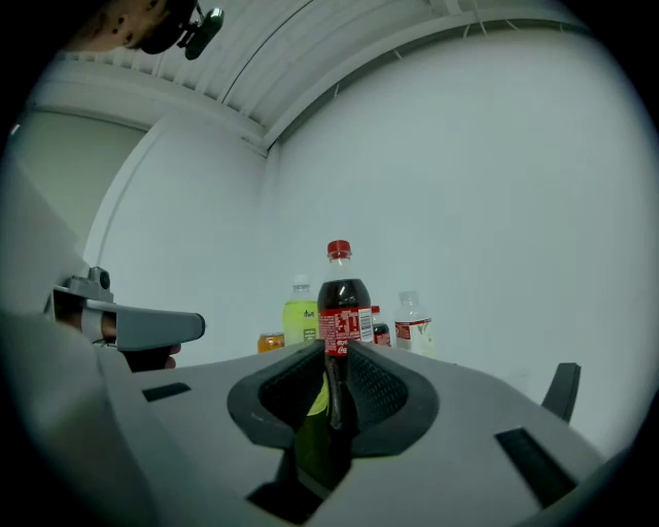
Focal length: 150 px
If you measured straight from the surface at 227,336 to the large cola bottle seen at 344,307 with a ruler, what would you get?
About 93.3 cm
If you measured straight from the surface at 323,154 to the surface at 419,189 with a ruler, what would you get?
About 63.7 cm
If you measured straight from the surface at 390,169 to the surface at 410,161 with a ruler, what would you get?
About 8.0 cm
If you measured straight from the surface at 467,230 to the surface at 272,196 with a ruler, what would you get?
About 117.4 cm
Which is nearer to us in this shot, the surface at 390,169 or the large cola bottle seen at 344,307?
The large cola bottle seen at 344,307
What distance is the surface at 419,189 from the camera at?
About 44.4 cm
